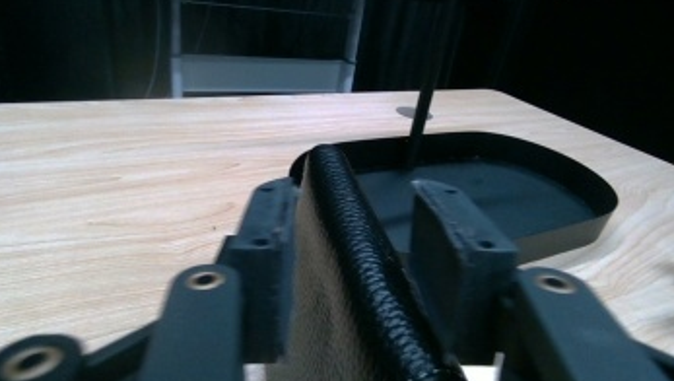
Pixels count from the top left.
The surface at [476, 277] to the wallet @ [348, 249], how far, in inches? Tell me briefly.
Somewhere around 1.2 inches.

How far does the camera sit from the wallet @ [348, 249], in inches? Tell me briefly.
Approximately 3.8 inches.

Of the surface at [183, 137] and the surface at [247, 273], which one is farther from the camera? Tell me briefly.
The surface at [183, 137] is the farther one.

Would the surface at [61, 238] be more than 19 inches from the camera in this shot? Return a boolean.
false

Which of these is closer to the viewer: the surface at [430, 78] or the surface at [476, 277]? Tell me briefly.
The surface at [476, 277].

